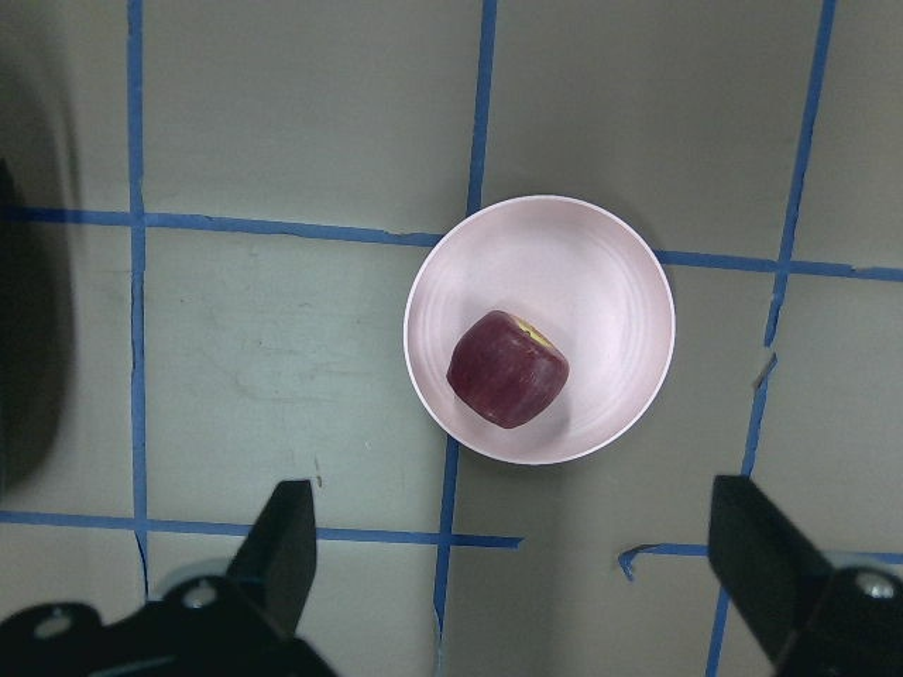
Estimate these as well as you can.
side offset from the gripper to the plate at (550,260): 4.6 centimeters right
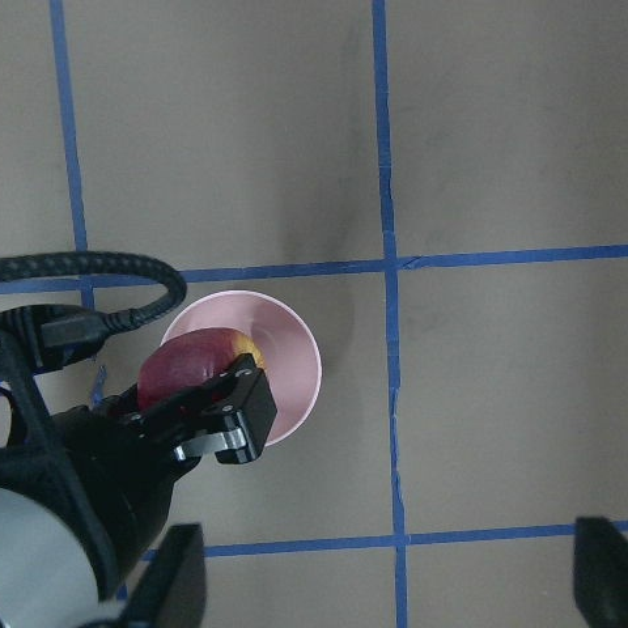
side offset from the gripper to the apple: 10.0 centimeters left
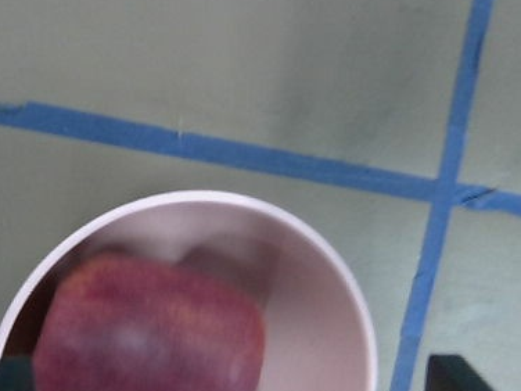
side offset from the gripper to the apple: 2.1 centimeters left
